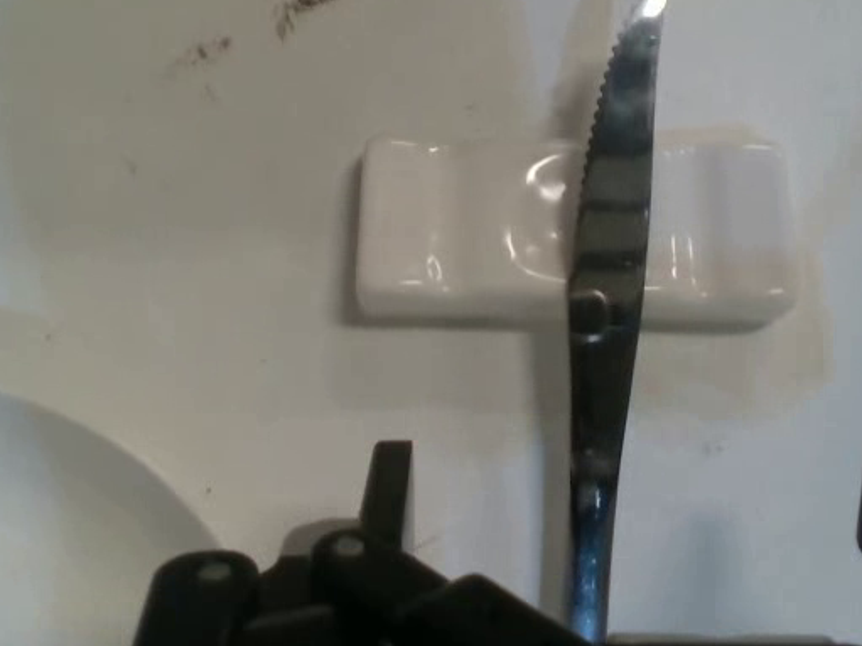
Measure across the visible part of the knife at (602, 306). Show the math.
Actual size ≈ 1.6 cm
Edges: (568, 304), (641, 310)
Size in the image = √((641 - 568)² + (310 - 304)²) = 73 px
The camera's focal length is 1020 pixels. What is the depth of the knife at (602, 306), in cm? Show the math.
Depth = focal length · actual size / size in the image = 1020 · 1.6 / 73 = 22.4 cm
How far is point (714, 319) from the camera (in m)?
0.23
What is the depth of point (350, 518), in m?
0.23
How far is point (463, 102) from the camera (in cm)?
24.6
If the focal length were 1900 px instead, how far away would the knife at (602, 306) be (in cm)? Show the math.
Depth = focal length · actual size / size in the image = 1900 · 1.6 / 73 = 41.6 cm
